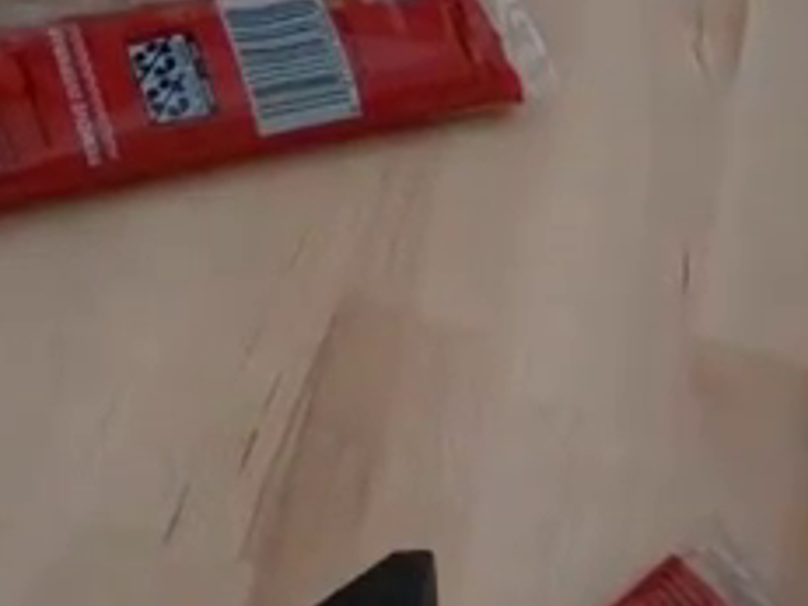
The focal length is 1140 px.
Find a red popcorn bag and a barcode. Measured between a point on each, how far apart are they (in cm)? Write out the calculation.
Red popcorn bag: at (85, 22), depth ≈ 28.2 cm
Barcode: at (295, 75), depth ≈ 29.4 cm
Offset across the image ≈ 5.1 cm
Depth offset = 29.4 - 28.2 = 1.2 cm
Total distance = √(offset across the image² + depth offset²) = √(5.1² + 1.2²) = 5.2 cm
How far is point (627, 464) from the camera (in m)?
0.291
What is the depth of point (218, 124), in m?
0.285
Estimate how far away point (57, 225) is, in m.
0.277
